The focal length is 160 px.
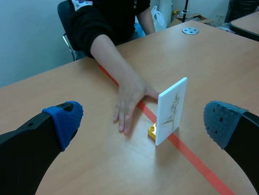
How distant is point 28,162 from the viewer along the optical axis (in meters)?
0.068

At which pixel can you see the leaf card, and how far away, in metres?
(172, 110), 0.312 metres

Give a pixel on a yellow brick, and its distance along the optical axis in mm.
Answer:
[152, 130], 360 mm

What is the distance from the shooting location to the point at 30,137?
6.9cm

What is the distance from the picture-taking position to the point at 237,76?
1.637 ft

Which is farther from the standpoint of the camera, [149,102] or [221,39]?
[221,39]

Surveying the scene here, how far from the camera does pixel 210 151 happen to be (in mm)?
335

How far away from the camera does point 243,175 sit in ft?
0.980

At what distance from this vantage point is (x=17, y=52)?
85.5cm

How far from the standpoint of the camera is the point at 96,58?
0.506 metres

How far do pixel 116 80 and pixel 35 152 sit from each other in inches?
15.65

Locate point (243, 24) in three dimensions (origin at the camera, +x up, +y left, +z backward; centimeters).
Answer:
(35.5, -52.5, -73.8)

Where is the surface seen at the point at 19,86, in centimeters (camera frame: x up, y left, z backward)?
(4.8, 37.7, -53.6)

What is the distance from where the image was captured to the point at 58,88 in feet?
1.676

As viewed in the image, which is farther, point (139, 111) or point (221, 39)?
point (221, 39)

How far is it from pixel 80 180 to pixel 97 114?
0.166m

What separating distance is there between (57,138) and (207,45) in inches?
27.95

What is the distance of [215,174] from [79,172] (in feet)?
0.879

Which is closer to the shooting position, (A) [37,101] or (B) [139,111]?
(B) [139,111]
